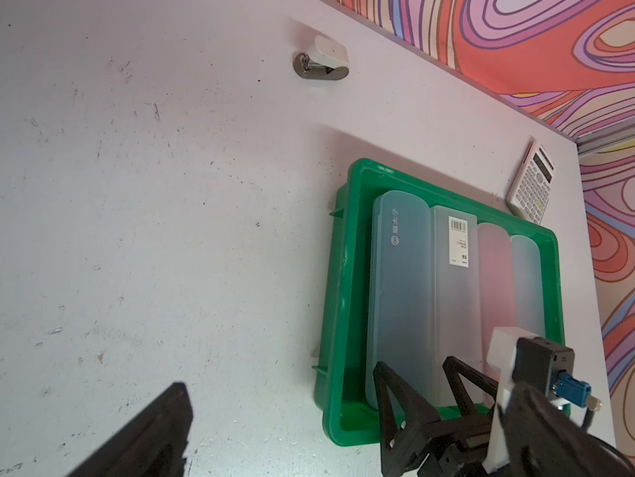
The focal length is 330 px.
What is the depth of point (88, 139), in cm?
27.2
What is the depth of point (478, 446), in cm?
24.2
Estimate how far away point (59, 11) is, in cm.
27.9
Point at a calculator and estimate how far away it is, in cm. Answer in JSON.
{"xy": [528, 196], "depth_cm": 57.5}
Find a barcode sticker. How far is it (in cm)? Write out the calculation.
Location: (457, 225)
Endpoints: (457, 218), (458, 265)
Apparent span = sqrt((458 - 457)**2 + (265 - 218)**2) = 47 px
Real span ~ 5.7 cm
Distance = focal length * real span / apparent span = 330 * 5.7 / 47 = 40.0 cm
